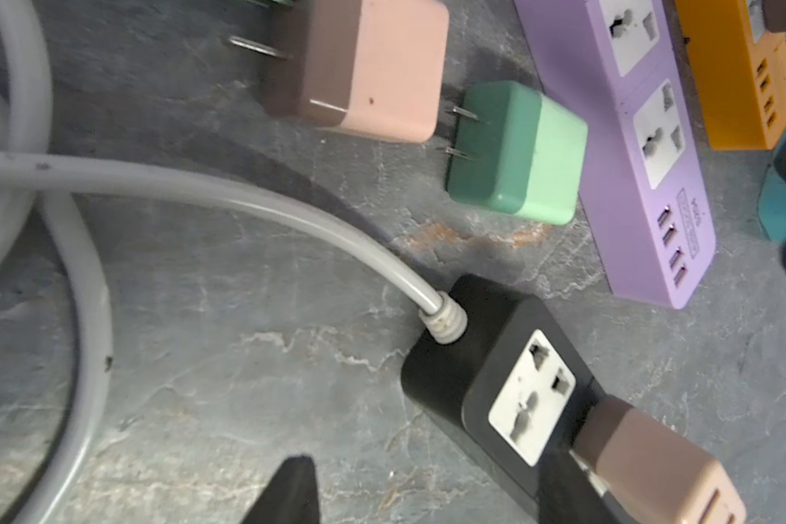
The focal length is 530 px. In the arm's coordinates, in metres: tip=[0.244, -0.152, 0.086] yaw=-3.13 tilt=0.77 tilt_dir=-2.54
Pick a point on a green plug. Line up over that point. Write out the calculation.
Green plug: at (520, 138)
Going straight down, the gripper lands at: (249, 362)
Gap right in the image: about 0.083 m
Gap up in the image: about 0.060 m
Image right, in the arm's axes = (cos(yaw), sin(yaw)) = (cos(-3.13), sin(-3.13)) = (-1.000, -0.012)
Image up, in the arm's axes = (-sin(yaw), cos(yaw)) = (0.012, -1.000)
Move = gap right * image right + gap up * image up = 0.083 * (-1.000, -0.012) + 0.060 * (0.012, -1.000) = (-0.082, -0.061) m
Goal = tip + move = (0.244, -0.152) + (-0.082, -0.061) = (0.162, -0.213) m
Distance to move = sqrt((-0.082)^2 + (-0.061)^2) = 0.102 m
Already lined up (within 0.02 m)? 0.102 >= 0.02, so no
